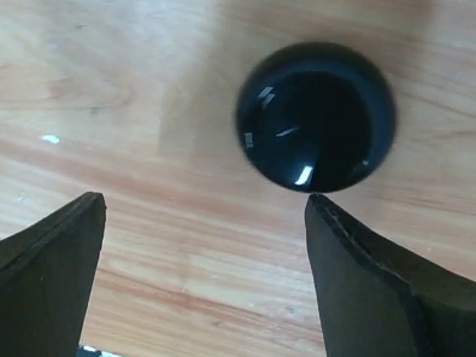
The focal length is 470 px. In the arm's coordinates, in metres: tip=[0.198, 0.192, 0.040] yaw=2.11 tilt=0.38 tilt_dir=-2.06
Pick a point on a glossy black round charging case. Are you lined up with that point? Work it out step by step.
Glossy black round charging case: pixel (316, 116)
Spot straight below the gripper: (222, 158)
Offset right in the picture ≈ 0.033 m
Offset up in the picture ≈ 0.027 m
Picture right, in the arm's axes = (cos(yaw), sin(yaw)) = (cos(2.11), sin(2.11)) = (-0.513, 0.858)
Picture up, in the arm's axes = (-sin(yaw), cos(yaw)) = (-0.858, -0.513)
Move = offset right · picture right + offset up · picture up = 0.033 · (-0.513, 0.858) + 0.027 · (-0.858, -0.513) = (-0.040, 0.014) m
New position = tip + move = (0.198, 0.192) + (-0.040, 0.014) = (0.158, 0.206) m
Distance to move = √((-0.040)² + 0.014²) = 0.042 m
Lined up (within 0.02 m)? 0.042 ≥ 0.02, so no
